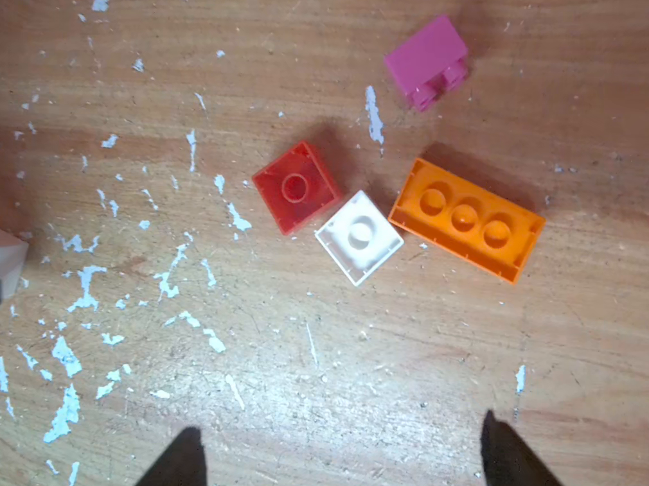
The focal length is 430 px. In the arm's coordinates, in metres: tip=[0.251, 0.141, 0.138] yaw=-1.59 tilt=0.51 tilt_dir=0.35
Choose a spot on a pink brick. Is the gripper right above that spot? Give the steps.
Pink brick: pixel (428, 69)
Where the gripper would land: (396, 311)
Error right in the picture: about 0.016 m
Error up in the picture: about 0.104 m
Picture right, in the arm's axes = (cos(yaw), sin(yaw)) = (cos(-1.59), sin(-1.59)) = (-0.019, -1.000)
Picture up, in the arm's axes = (-sin(yaw), cos(yaw)) = (1.000, -0.019)
Move = error right * picture right + error up * picture up = 0.016 * (-0.019, -1.000) + 0.104 * (1.000, -0.019) = (0.104, -0.018) m
Target = tip + move = (0.251, 0.141) + (0.104, -0.018) = (0.355, 0.123) m
Distance to move = sqrt(0.104^2 + (-0.018)^2) = 0.106 m
Lined up (within 0.02 m)? 0.106 >= 0.02, so no
